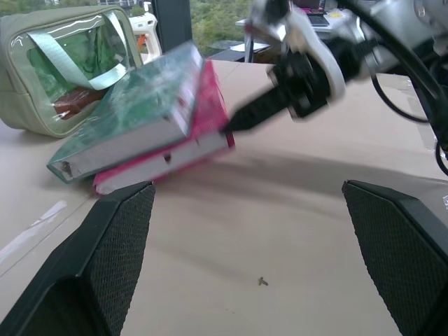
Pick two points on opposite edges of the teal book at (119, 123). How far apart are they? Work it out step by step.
True size ≈ 18.8 cm
Edges: (49, 160), (199, 83)
Size in the image = √((199 - 49)² + (160 - 83)²) = 169 px
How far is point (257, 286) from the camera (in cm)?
20.5
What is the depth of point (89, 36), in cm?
41.1
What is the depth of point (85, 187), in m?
0.304
